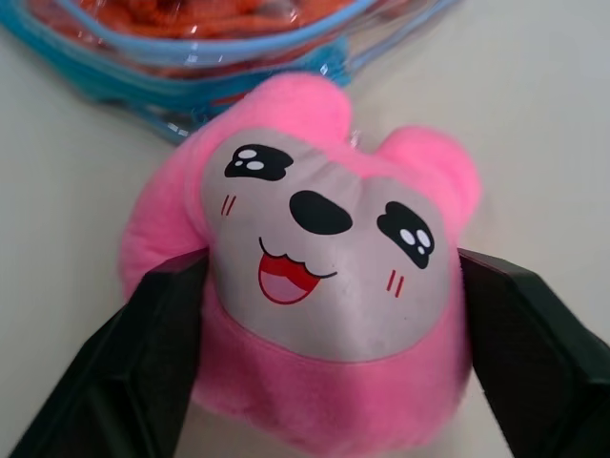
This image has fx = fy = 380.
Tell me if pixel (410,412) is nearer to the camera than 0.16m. yes
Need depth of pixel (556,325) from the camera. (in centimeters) 6.2cm
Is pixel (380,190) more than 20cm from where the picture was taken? no
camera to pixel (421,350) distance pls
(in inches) 3.0in
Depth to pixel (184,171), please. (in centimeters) 9.7cm
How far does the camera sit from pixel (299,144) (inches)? 3.7in
